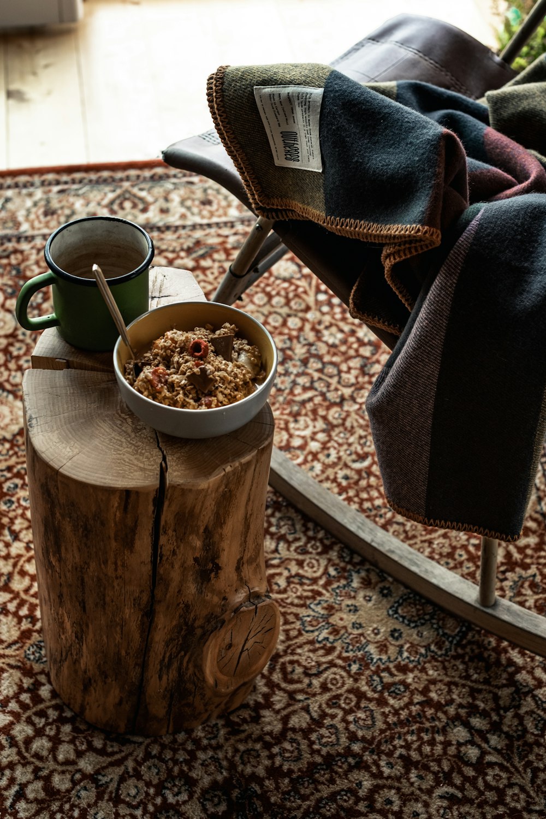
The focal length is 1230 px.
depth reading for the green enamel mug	41.7 in
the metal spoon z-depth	41.3 in
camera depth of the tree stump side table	42.8 in
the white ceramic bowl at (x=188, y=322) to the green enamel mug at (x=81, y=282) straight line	4.4 in
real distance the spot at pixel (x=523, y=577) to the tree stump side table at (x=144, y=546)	22.2 in
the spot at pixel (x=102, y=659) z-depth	47.3 in
